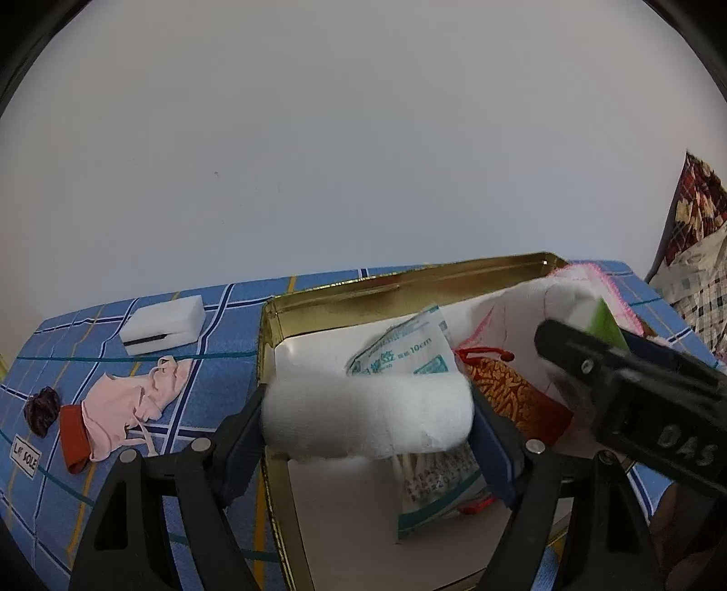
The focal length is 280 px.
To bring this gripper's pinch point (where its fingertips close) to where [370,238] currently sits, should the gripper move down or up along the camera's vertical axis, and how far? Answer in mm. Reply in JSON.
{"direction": "up", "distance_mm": 114}

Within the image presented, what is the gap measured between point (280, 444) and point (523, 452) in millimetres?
79

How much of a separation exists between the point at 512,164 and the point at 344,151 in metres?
0.186

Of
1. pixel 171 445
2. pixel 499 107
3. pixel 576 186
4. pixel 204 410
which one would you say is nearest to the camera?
pixel 171 445

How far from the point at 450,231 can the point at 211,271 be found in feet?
0.960

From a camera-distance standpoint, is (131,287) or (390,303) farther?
(131,287)

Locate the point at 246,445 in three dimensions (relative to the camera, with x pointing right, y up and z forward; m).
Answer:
(-0.038, -0.043, 0.075)

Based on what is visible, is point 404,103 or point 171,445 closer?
point 171,445

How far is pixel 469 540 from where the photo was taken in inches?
3.92

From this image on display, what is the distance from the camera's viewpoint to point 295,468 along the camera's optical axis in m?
0.141

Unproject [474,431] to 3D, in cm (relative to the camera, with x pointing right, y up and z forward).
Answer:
(3.8, -4.3, 8.7)

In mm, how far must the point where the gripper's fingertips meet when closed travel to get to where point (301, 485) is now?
74

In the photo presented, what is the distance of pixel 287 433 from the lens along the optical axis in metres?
0.084

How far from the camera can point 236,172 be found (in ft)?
0.786

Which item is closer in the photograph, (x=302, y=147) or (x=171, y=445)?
(x=171, y=445)

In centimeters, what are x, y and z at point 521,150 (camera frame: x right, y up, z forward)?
(17.4, 17.9, 24.1)

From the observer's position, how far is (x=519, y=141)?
0.234 metres

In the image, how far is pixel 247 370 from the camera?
0.210 m

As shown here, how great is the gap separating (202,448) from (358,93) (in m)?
0.282

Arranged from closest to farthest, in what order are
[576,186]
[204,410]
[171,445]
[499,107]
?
[171,445] < [204,410] < [499,107] < [576,186]

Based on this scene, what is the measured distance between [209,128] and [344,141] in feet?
0.461

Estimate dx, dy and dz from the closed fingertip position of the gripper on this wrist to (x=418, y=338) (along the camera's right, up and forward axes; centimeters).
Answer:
(3.1, 1.8, 3.3)

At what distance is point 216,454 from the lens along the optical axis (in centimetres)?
6.3

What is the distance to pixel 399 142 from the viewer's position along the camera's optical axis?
0.238 m

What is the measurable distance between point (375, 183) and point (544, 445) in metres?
0.265

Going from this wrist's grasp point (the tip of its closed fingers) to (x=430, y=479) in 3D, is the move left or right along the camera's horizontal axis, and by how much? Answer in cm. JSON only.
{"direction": "right", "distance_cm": 2.7}

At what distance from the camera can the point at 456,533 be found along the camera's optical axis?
104mm
